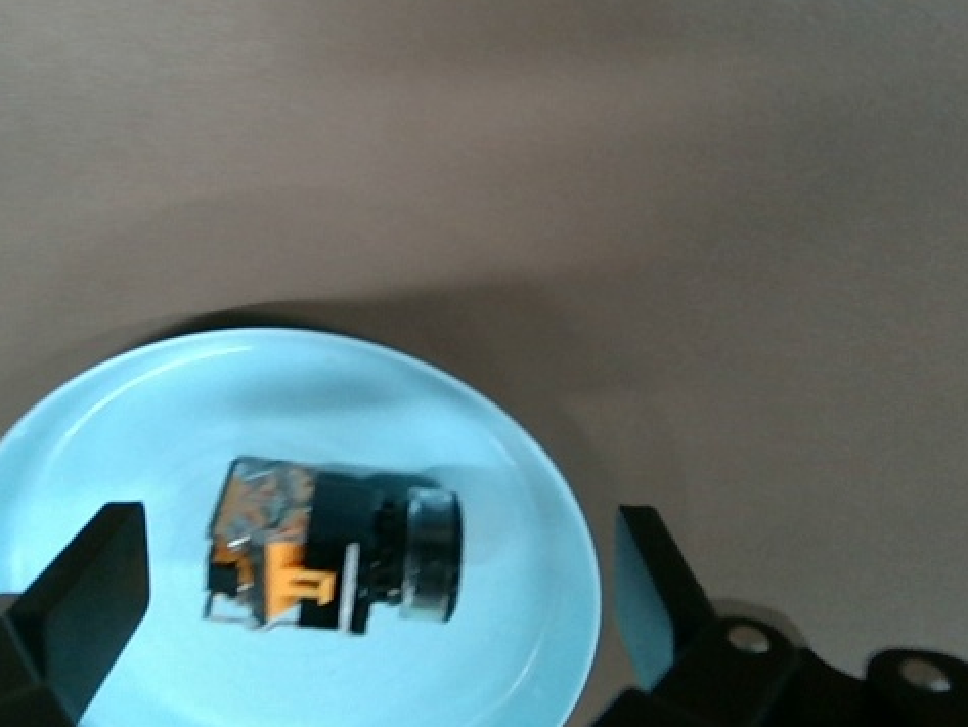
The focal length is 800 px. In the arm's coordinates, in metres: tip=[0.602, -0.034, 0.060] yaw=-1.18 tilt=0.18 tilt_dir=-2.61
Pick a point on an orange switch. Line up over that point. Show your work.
Orange switch: pixel (336, 549)
Going straight down, the gripper lands at: (387, 415)
Gap right in the picture ≈ -0.013 m
Gap up in the picture ≈ -0.023 m
Picture right, in the arm's axes = (cos(yaw), sin(yaw)) = (cos(-1.18), sin(-1.18)) = (0.381, -0.925)
Picture up, in the arm's axes = (-sin(yaw), cos(yaw)) = (0.925, 0.381)
Move = gap right × picture right + gap up × picture up = -0.013 × (0.381, -0.925) + (-0.023) × (0.925, 0.381) = (-0.026, 0.003) m
New position = tip + move = (0.602, -0.034) + (-0.026, 0.003) = (0.576, -0.031) m
Length of the move = √((-0.026)² + 0.003²) = 0.026 m
Lined up already (within 0.02 m)? 0.026 ≥ 0.02, so no
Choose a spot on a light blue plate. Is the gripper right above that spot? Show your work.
Light blue plate: pixel (78, 474)
Going straight down, the gripper lands at: (387, 415)
Gap right in the picture ≈ -0.089 m
Gap up in the picture ≈ -0.016 m
Picture right, in the arm's axes = (cos(yaw), sin(yaw)) = (cos(-1.18), sin(-1.18)) = (0.381, -0.925)
Picture up, in the arm's axes = (-sin(yaw), cos(yaw)) = (0.925, 0.381)
Move = gap right × picture right + gap up × picture up = -0.089 × (0.381, -0.925) + (-0.016) × (0.925, 0.381) = (-0.049, 0.076) m
New position = tip + move = (0.602, -0.034) + (-0.049, 0.076) = (0.553, 0.042) m
Length of the move = √((-0.049)² + 0.076²) = 0.090 m
Lined up (within 0.02 m)? 0.090 ≥ 0.02, so no
